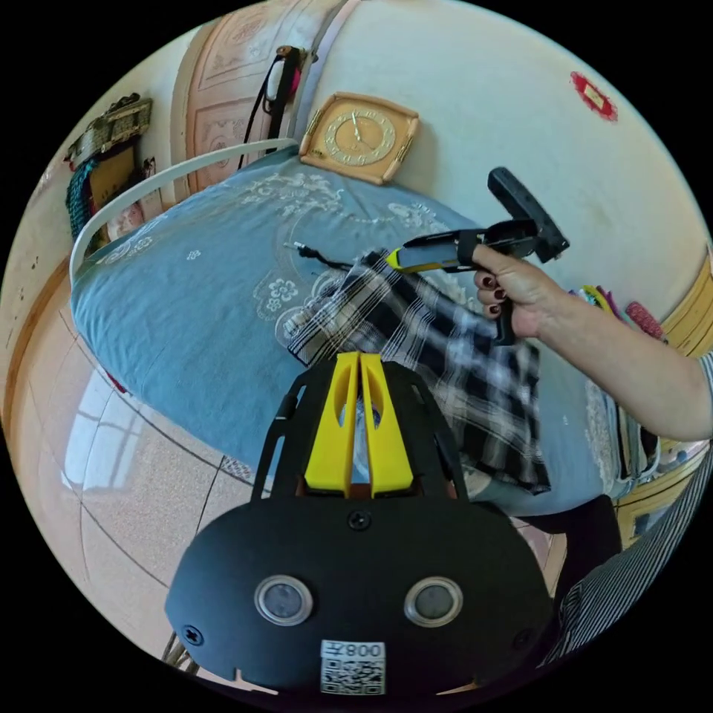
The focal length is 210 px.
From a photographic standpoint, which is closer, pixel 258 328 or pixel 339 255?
pixel 258 328

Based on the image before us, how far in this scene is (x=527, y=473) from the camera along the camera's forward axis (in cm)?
26.7

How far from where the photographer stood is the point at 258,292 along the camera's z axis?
1.117ft

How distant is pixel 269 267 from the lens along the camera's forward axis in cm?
37.6

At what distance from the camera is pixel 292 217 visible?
1.594 ft

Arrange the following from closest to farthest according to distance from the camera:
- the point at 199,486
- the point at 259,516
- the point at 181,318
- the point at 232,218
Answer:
the point at 259,516
the point at 181,318
the point at 232,218
the point at 199,486

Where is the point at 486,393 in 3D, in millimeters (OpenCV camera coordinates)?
(224, 54, 328)

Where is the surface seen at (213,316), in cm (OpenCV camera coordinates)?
(-24.8, -7.9, 29.4)

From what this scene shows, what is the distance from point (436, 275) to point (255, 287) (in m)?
0.446

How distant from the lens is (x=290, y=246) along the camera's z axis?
0.422 meters

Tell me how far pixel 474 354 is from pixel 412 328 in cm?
13.4

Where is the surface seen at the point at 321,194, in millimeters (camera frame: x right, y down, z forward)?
(-143, -613, 601)

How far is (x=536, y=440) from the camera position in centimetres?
30.9

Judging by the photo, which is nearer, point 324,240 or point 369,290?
point 369,290

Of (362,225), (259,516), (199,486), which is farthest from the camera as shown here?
(199,486)

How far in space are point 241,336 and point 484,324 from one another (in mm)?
473

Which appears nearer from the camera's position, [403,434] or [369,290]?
[403,434]

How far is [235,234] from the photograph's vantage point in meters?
0.400

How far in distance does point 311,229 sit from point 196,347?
0.411 metres

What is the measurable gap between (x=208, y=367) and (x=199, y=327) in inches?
3.12

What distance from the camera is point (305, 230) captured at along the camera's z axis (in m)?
0.469

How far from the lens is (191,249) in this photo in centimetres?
34.3

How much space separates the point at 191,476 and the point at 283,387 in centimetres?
98.8
